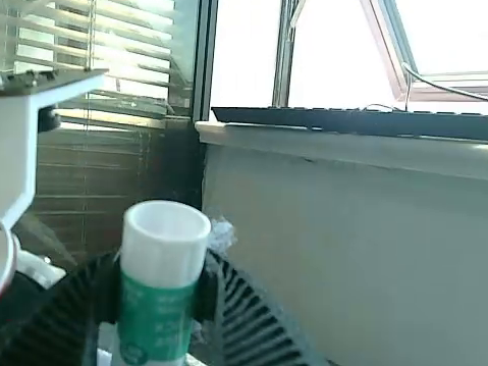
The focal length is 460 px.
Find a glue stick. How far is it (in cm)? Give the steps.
Pixel: (153, 335)
Edges: (119, 306), (191, 316)
Size in the image = √((191 - 119)² + (316 - 306)²) = 73 px
Physical size ≈ 1.8 cm
Distance from the camera = focal length × physical size / size in the image = 460 × 1.8 / 73 = 11.3 cm
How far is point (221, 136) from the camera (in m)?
0.667
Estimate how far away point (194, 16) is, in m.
0.739
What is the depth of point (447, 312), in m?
0.433
